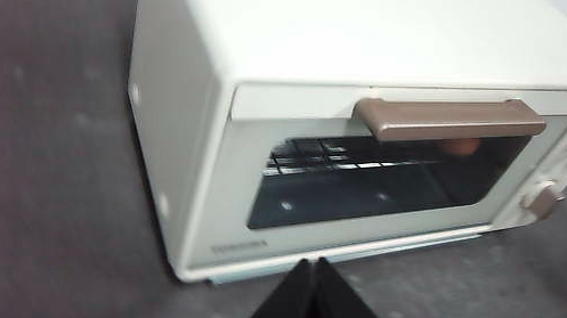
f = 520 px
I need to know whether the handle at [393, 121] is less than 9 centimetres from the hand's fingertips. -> no
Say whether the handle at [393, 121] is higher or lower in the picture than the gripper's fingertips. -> higher
